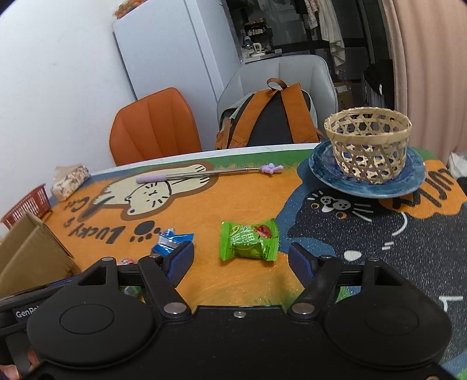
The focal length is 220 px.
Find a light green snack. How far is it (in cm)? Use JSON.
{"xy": [256, 240], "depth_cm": 20.0}
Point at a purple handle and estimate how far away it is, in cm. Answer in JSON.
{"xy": [145, 178], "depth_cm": 43.5}
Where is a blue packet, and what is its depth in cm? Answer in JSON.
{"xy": [169, 240], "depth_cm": 22.2}
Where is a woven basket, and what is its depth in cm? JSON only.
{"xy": [368, 137], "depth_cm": 18.5}
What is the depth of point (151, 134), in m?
1.035
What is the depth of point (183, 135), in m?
0.997
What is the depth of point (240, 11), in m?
2.163
